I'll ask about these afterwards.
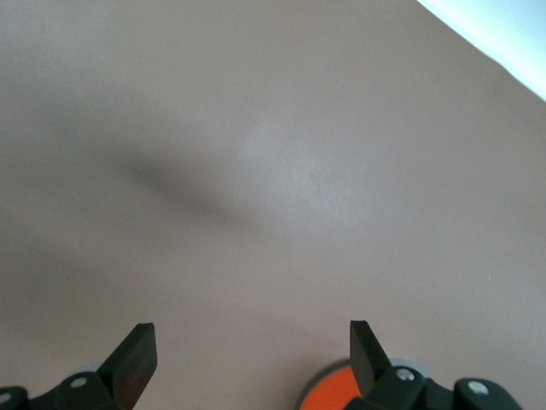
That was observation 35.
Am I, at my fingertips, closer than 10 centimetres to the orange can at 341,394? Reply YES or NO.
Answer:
NO.
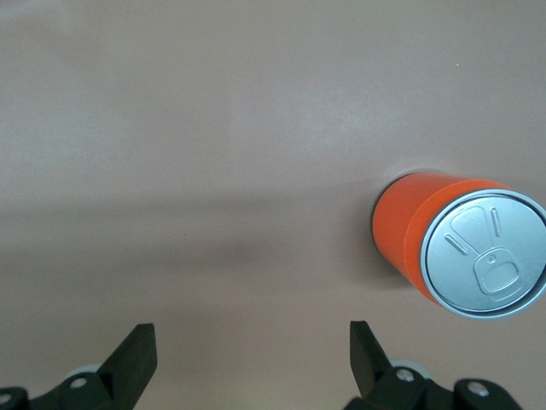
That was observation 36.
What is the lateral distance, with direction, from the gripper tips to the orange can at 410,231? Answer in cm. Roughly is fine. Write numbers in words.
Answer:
Right: nineteen centimetres.
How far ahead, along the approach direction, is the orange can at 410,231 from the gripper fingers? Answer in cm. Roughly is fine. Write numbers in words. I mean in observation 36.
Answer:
Twenty-seven centimetres.
